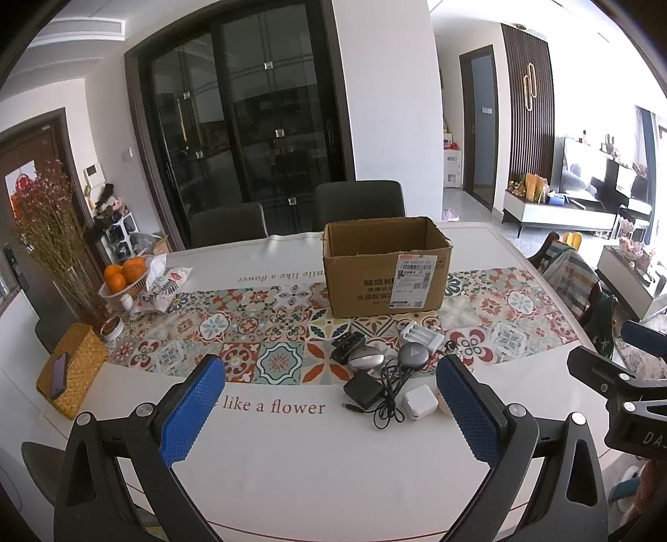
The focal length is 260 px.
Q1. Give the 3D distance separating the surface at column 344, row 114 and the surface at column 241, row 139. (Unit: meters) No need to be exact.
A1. Approximately 0.73 meters.

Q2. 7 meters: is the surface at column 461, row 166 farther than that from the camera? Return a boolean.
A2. False

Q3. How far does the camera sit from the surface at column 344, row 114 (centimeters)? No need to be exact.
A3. About 130 centimeters from the camera.

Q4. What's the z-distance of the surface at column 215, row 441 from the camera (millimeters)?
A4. Roughly 334 millimeters from the viewpoint.

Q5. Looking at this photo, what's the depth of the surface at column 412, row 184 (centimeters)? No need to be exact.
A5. Looks like 157 centimeters.

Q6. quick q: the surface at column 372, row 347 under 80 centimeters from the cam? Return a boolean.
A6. True

